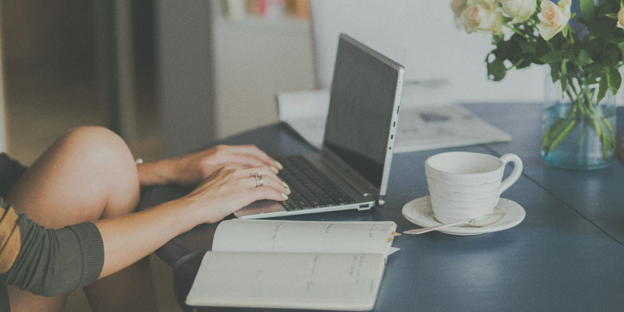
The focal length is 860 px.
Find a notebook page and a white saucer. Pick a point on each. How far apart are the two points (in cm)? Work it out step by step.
Notebook page: at (303, 236), depth ≈ 98.2 cm
White saucer: at (427, 218), depth ≈ 105.0 cm
Gap in the image plane ≈ 15.2 cm
Depth gap = 105.0 - 98.2 = 6.8 cm
Straight-line distance = √(gap in the image plane² + depth gap²) = √(15.2² + 6.8²) = 16.7 cm
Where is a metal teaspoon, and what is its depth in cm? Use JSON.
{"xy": [473, 223], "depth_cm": 101.8}
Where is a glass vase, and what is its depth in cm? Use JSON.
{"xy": [578, 125], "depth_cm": 120.4}
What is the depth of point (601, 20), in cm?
109.4
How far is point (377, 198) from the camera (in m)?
1.111
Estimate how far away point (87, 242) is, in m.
0.993
